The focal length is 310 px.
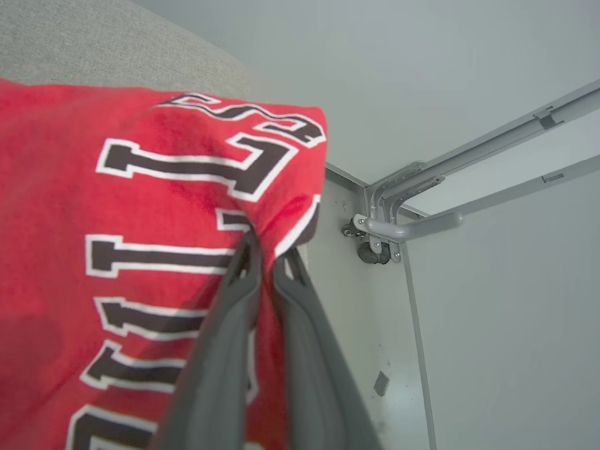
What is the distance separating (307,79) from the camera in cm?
61.6

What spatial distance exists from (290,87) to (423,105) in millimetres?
297

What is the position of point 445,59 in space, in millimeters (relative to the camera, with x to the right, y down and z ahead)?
(270, -311, 590)

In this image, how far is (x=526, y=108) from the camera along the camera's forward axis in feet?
2.25

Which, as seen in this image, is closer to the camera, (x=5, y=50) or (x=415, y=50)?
(x=5, y=50)

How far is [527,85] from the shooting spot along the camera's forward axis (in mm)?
651

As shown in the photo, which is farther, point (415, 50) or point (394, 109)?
point (394, 109)

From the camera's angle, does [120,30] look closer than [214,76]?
Yes

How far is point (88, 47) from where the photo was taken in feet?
0.62

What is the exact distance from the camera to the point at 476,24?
530 mm

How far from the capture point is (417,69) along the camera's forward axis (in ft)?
2.00

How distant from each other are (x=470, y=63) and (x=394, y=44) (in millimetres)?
162

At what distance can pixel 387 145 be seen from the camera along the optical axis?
81.3cm

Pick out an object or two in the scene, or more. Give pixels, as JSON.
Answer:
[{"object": "small caster", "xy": [369, 251]}]

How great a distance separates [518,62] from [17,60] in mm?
757

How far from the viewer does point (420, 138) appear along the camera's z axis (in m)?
0.79

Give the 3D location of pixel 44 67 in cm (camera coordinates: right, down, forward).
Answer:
(-15.2, -9.5, 16.3)

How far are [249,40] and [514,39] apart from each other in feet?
1.54
